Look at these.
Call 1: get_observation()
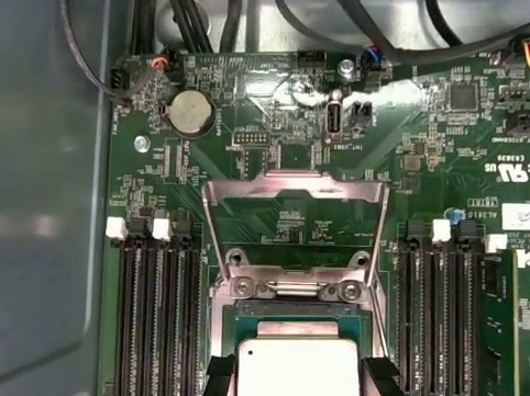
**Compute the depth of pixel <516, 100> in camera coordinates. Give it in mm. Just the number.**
189

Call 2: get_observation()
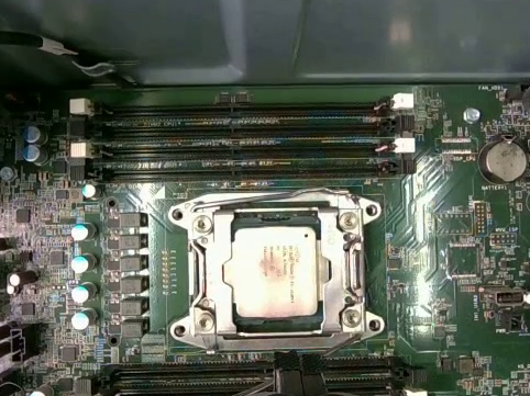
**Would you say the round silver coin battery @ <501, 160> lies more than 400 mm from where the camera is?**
No

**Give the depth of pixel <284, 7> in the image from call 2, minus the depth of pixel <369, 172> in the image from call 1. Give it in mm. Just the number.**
-52

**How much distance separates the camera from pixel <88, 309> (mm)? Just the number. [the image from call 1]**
194

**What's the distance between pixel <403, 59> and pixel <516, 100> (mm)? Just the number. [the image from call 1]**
55

